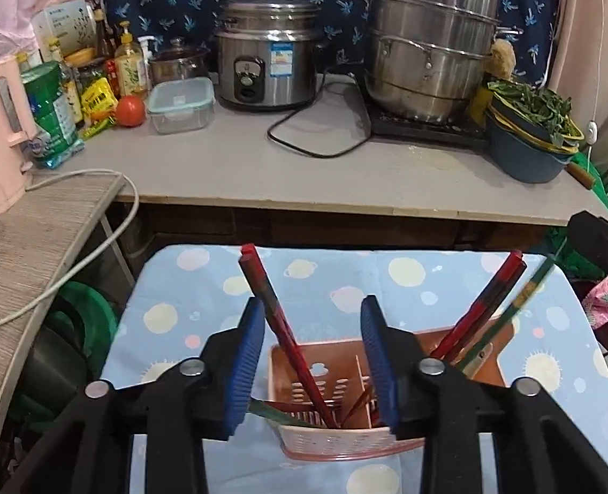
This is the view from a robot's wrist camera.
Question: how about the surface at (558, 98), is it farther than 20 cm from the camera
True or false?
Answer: True.

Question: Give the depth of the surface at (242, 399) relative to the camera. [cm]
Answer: 8.1 cm.

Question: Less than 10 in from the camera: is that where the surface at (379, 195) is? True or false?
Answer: False.

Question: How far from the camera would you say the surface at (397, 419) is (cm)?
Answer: 6.6 cm.

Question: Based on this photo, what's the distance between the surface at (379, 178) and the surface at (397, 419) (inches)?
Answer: 20.6 in.

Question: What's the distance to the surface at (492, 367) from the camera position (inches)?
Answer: 9.4 in.

